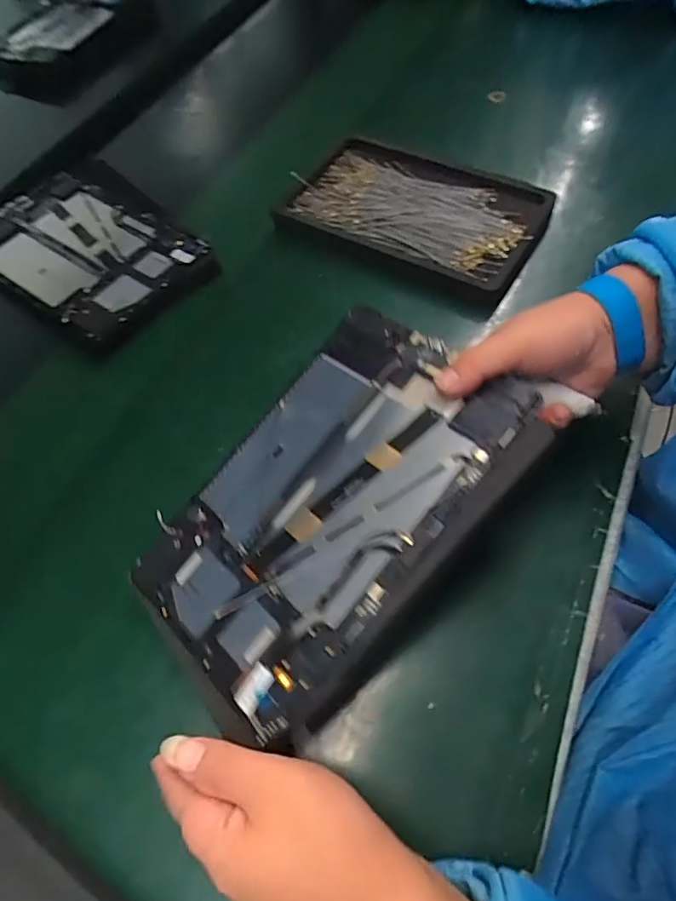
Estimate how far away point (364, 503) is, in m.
0.31
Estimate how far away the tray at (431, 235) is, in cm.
52.0
